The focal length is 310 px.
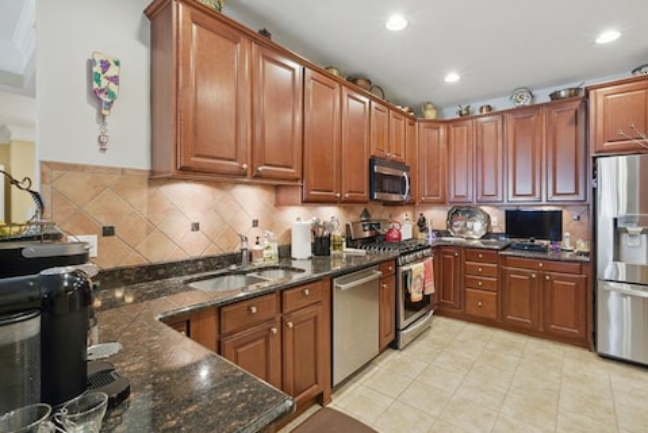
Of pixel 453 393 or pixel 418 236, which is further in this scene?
pixel 418 236

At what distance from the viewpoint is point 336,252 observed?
2.90 meters

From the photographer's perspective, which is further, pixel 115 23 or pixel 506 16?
pixel 506 16

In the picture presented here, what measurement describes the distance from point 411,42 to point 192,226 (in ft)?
7.44

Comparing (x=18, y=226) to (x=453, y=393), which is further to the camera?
(x=453, y=393)

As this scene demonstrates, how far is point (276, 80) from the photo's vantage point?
2218mm

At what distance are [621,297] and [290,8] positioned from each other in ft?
11.6

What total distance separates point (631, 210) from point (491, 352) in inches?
66.8

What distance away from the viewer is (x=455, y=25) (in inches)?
89.4

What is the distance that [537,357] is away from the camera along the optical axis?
8.67 ft

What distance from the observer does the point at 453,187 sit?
3812 millimetres

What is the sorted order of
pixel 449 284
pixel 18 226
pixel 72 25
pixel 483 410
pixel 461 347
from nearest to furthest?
pixel 18 226
pixel 72 25
pixel 483 410
pixel 461 347
pixel 449 284

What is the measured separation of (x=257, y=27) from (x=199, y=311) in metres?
2.06

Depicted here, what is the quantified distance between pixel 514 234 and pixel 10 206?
4.30 m

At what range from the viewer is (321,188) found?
2.58 meters

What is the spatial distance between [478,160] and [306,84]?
238cm

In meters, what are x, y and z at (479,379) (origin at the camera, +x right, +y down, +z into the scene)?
(1.23, 1.27, 2.35)

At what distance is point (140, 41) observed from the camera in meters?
1.90

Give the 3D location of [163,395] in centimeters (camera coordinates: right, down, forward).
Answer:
(-39, 44, 81)

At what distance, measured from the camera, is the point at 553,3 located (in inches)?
77.5

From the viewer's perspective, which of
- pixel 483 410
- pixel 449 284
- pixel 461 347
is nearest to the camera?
pixel 483 410

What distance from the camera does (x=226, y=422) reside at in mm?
691

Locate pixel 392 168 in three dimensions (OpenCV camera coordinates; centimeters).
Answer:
(77, -52, 327)
